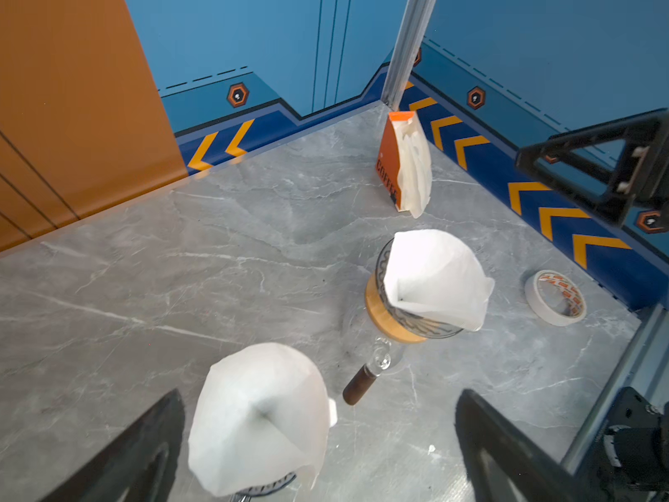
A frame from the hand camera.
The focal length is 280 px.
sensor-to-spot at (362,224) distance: 55.9 cm
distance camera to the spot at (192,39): 41.9 cm
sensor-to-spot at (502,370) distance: 46.0 cm
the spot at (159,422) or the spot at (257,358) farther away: the spot at (257,358)
